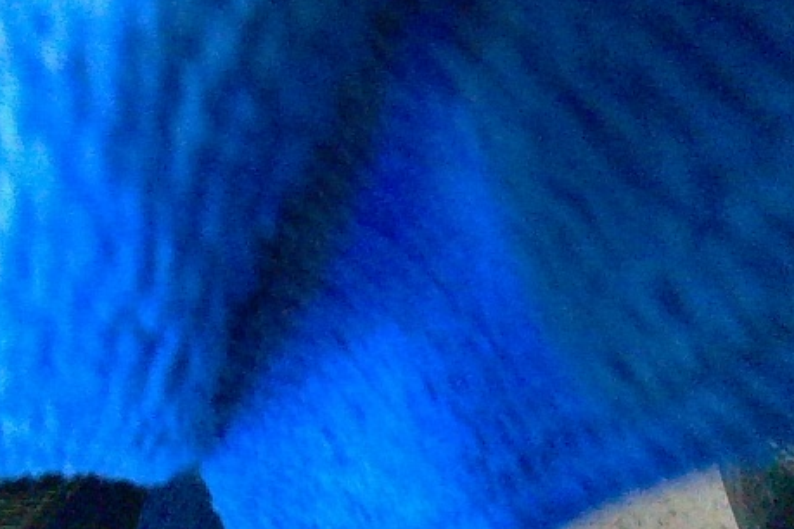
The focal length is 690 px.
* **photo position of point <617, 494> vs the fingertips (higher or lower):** Lower.
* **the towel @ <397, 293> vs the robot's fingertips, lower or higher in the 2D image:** Higher.
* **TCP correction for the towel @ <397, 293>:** Left by 0.5 centimetres; up by 3.7 centimetres.
